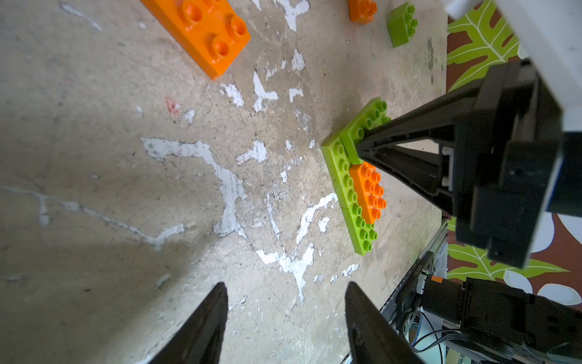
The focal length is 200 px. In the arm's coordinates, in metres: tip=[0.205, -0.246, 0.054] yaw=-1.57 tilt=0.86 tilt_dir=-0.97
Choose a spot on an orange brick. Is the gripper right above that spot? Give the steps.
Orange brick: at (370, 192)
Where the gripper would land: (238, 263)
Offset right in the picture ≈ 0.129 m
Offset up in the picture ≈ 0.036 m
Picture right, in the arm's axes = (cos(yaw), sin(yaw)) = (cos(-1.57), sin(-1.57)) = (0.001, -1.000)
Picture up, in the arm's axes = (-sin(yaw), cos(yaw)) = (1.000, 0.001)
Move = offset right × picture right + offset up × picture up = 0.129 × (0.001, -1.000) + 0.036 × (1.000, 0.001) = (0.036, -0.129) m
Target = tip + move = (0.205, -0.246) + (0.036, -0.129) = (0.241, -0.375) m
Distance to move = √(0.036² + (-0.129)²) = 0.134 m
Lined up (within 0.02 m)? 0.134 ≥ 0.02, so no
